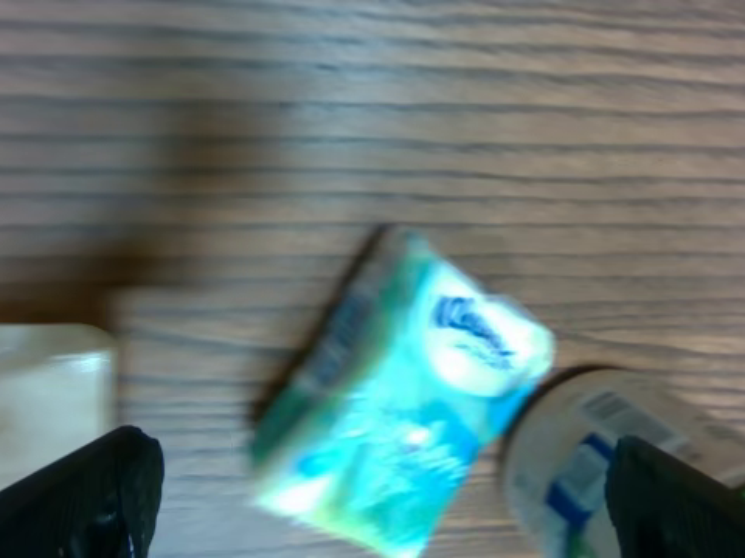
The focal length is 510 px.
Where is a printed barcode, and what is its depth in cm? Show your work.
Position in the image: (612, 411)
Endpoints: (591, 398), (664, 447)
Size in pixels = √((664 − 591)² + (447 − 398)²) = 88 px
Real size ≈ 2.7 cm
Depth = focal length × real size ÷ size in pixels = 510 × 2.7 ÷ 88 = 15.6 cm
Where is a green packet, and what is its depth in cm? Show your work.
Position in the image: (421, 371)
Endpoints: (311, 524), (477, 285)
Size in pixels = √((477 − 311)² + (524 − 285)²) = 291 px
Real size ≈ 7.1 cm
Depth = focal length × real size ÷ size in pixels = 510 × 7.1 ÷ 291 = 12.4 cm
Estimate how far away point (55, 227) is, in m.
0.118
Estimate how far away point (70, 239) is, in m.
0.119
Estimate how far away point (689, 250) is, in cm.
17.0
